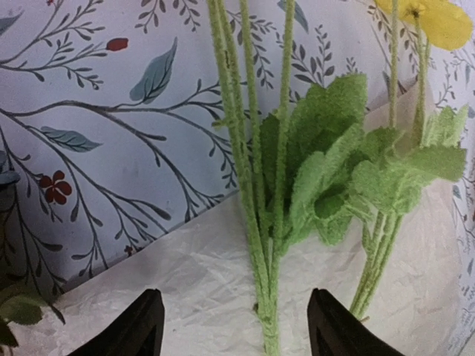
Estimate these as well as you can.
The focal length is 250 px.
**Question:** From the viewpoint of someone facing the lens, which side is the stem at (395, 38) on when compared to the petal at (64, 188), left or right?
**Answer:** left

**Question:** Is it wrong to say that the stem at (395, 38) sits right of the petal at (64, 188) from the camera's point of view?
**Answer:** no

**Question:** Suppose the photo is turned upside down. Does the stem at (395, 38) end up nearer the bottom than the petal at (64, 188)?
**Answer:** yes

